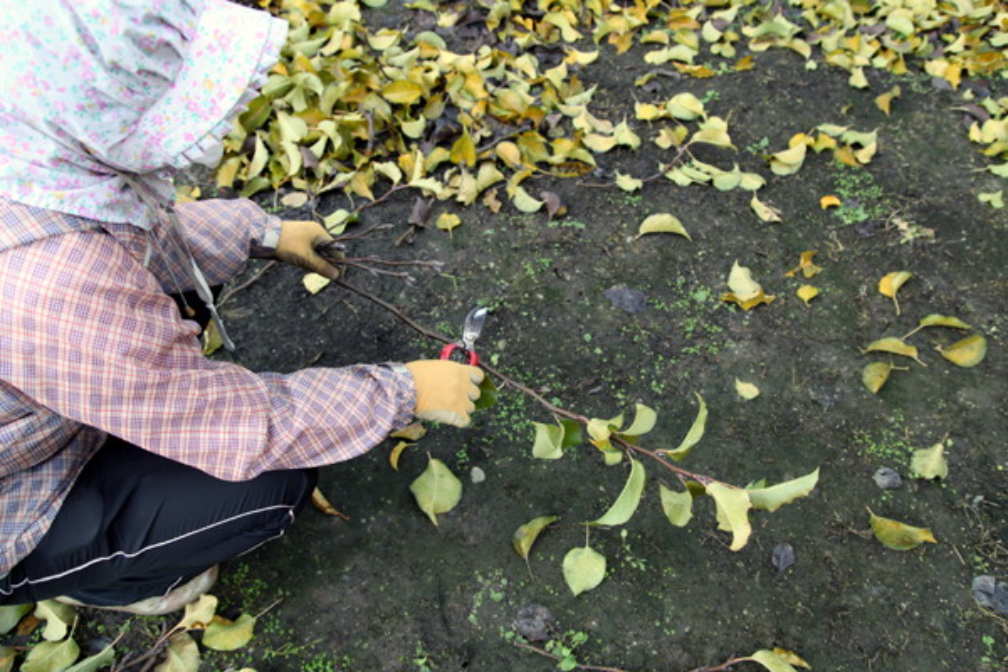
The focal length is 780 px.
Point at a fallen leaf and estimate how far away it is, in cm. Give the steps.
Pixel: (437, 489)
Opposite edges: (435, 459), (435, 525)
Size in pixels = 525 - 459 = 66 px
Physical size ≈ 10.0 cm
Distance from the camera = focal length × physical size / size in pixels = 780 × 10.0 / 66 = 118.2 cm
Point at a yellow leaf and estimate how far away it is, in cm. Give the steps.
Pixel: (899, 533)
Opposite edges: (872, 526), (936, 543)
Size in pixels = √((936 - 872)² + (543 - 526)²) = 66 px
Physical size ≈ 9.4 cm
Distance from the camera = focal length × physical size / size in pixels = 780 × 9.4 / 66 = 111.1 cm
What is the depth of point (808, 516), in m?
1.18
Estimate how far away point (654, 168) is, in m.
1.65
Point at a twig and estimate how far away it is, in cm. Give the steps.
Pixel: (525, 387)
Opposite edges: (336, 283), (706, 484)
Size in pixels = √((706 - 336)² + (484 - 283)²) = 421 px
Physical size ≈ 70.6 cm
Distance from the camera = focal length × physical size / size in pixels = 780 × 70.6 / 421 = 130.8 cm
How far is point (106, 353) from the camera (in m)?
0.87
